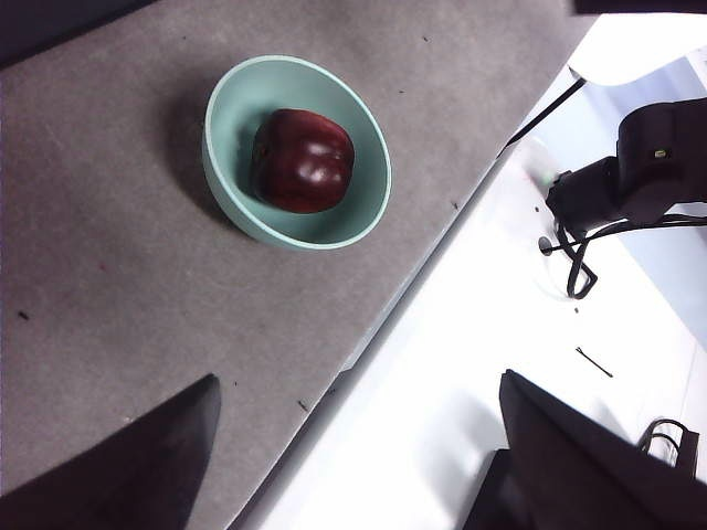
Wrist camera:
Give your best guess for how wide the plum is.
About 6.0 cm.

What's the depth to the plum?
29.0 cm from the camera.

